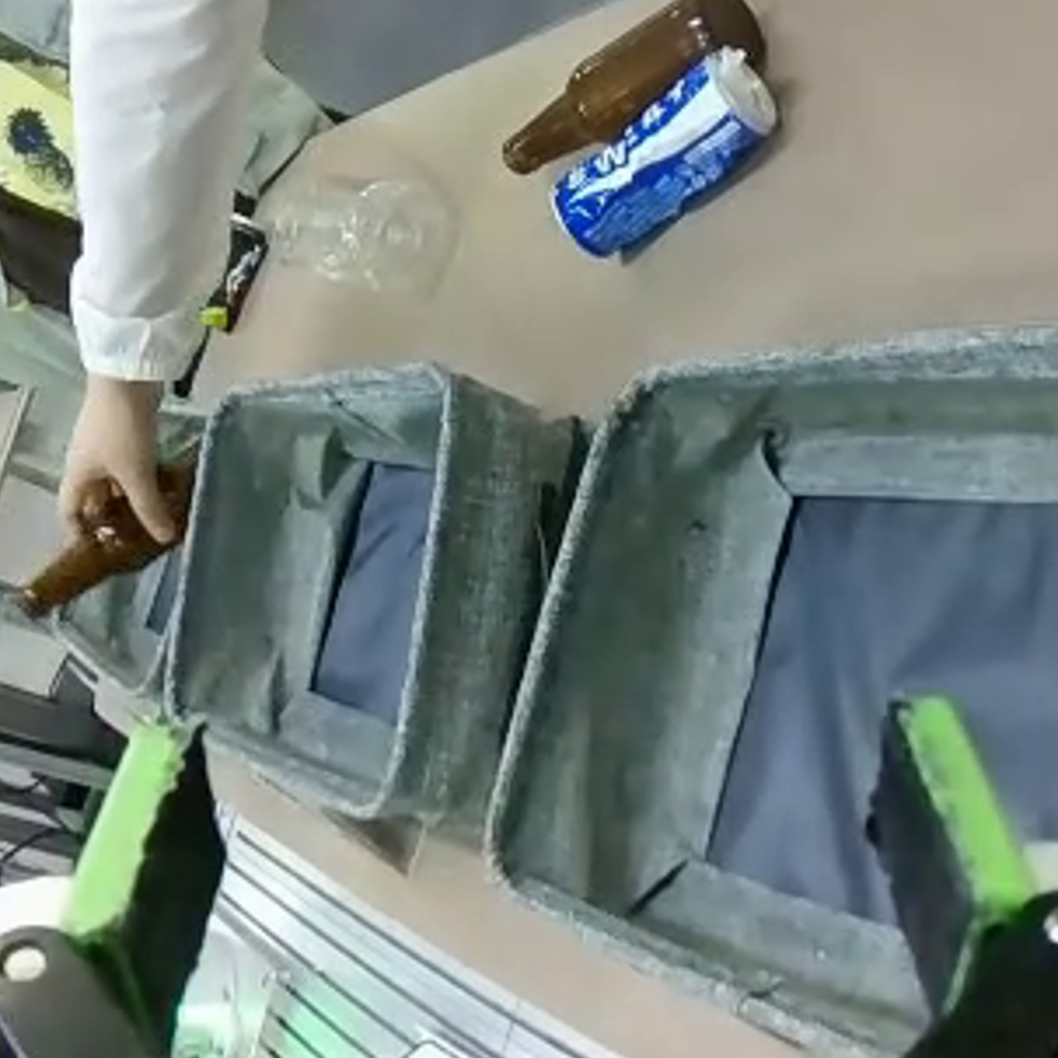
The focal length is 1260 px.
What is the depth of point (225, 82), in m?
0.719
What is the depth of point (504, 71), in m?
0.924
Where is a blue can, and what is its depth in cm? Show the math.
Pixel: (710, 123)
Edges: (637, 122), (700, 197)
Size in pixels = sqrt((700 - 637)^2 + (197 - 122)^2) = 98 px
True size: about 5.1 cm
Depth = focal length * true size / size in pixels = 1260 * 5.1 / 98 = 65.6 cm
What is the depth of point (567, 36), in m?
0.863
